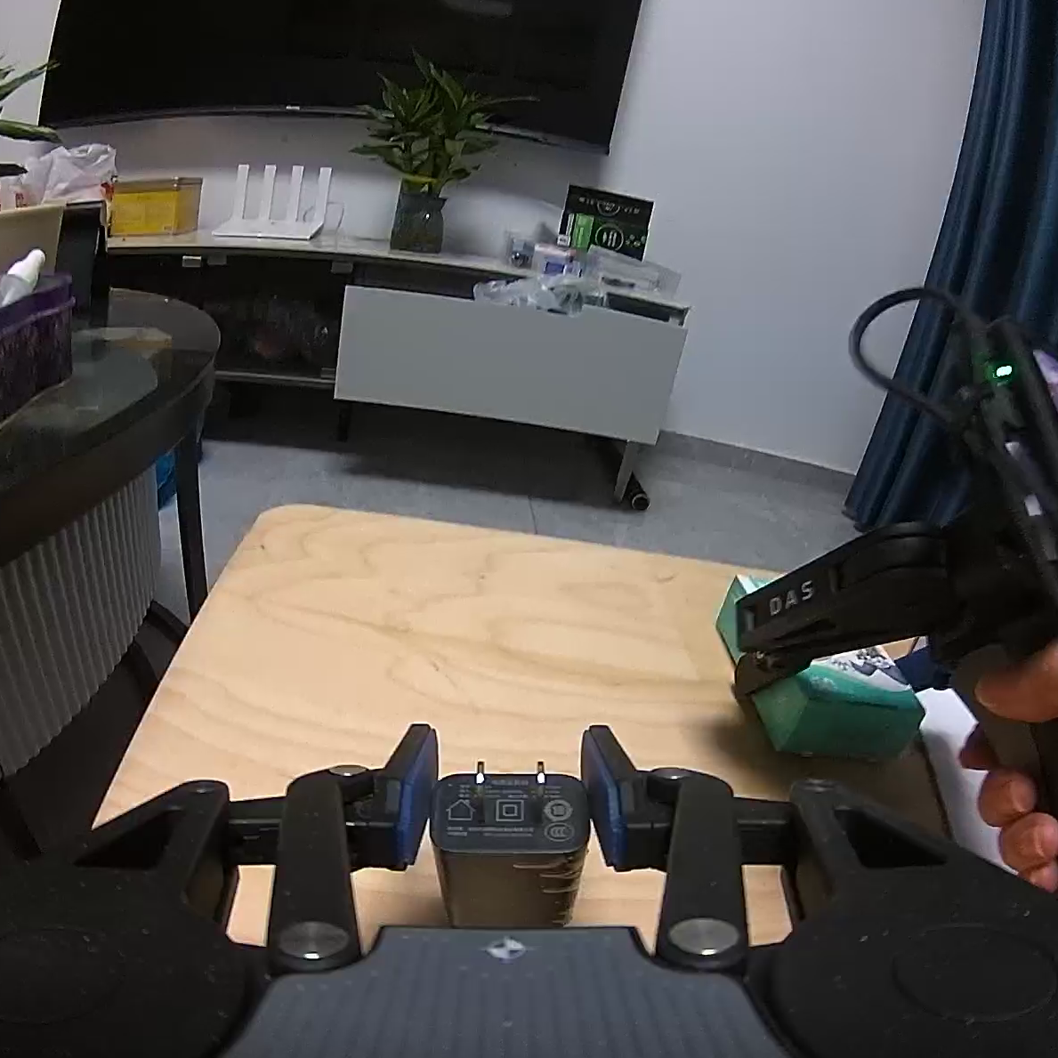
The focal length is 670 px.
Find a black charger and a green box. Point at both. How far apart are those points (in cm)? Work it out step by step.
Black charger: pixel (510, 842), depth ~ 11.5 cm
Green box: pixel (826, 704), depth ~ 24.3 cm
Gap across the image ~ 12.7 cm
Depth gap = 24.3 - 11.5 = 12.8 cm
Straight-line distance = sqrt(gap across the image**2 + depth gap**2) = sqrt(12.7**2 + 12.8**2) = 18.0 cm
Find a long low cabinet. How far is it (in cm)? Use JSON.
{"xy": [505, 348], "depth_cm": 111.3}
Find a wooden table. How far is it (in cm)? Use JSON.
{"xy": [443, 624], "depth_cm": 31.9}
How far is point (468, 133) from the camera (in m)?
1.107
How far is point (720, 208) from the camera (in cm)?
137.2
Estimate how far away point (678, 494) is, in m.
1.547
